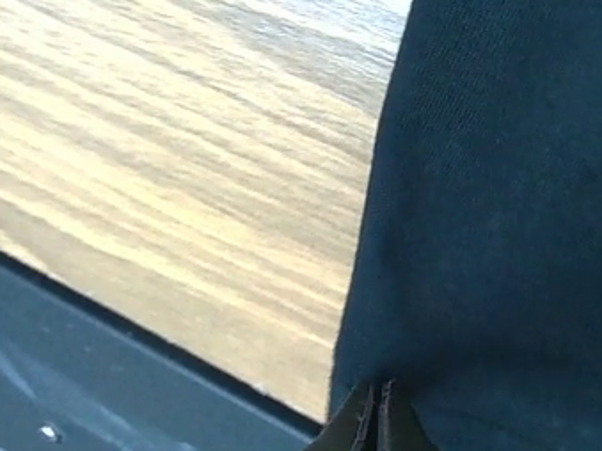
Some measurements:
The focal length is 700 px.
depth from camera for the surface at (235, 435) 23.1 cm
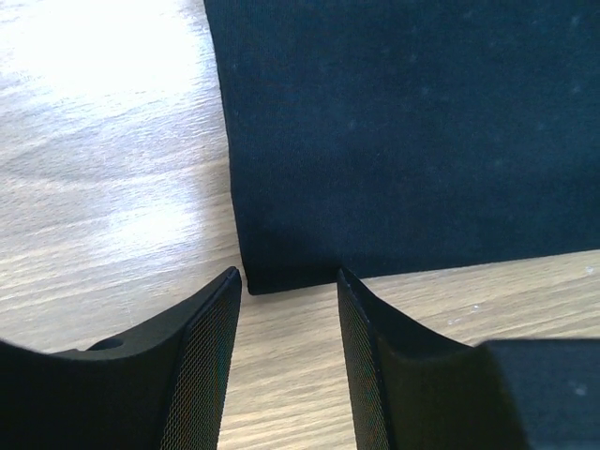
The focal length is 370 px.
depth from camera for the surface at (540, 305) 18.4 cm
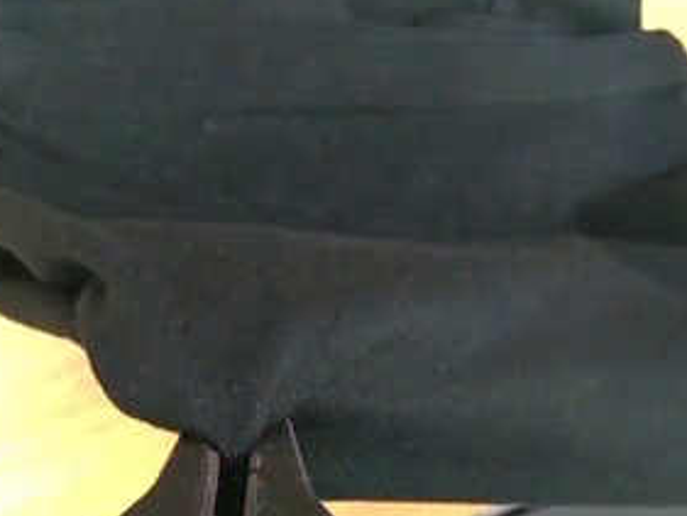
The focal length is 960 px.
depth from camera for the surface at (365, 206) 30.5 cm
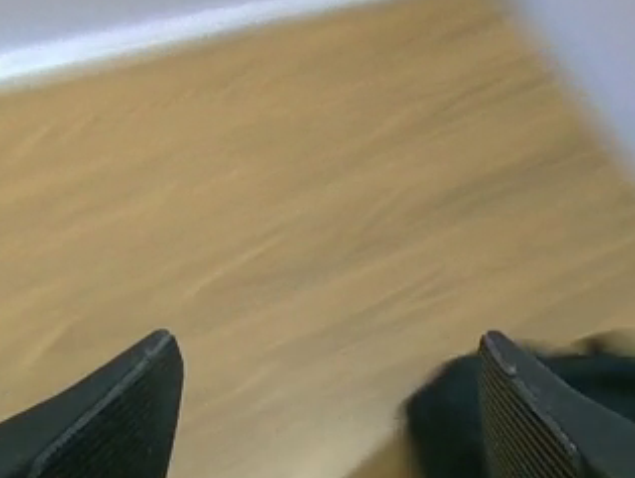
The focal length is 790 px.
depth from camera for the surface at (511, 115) 73.7 cm
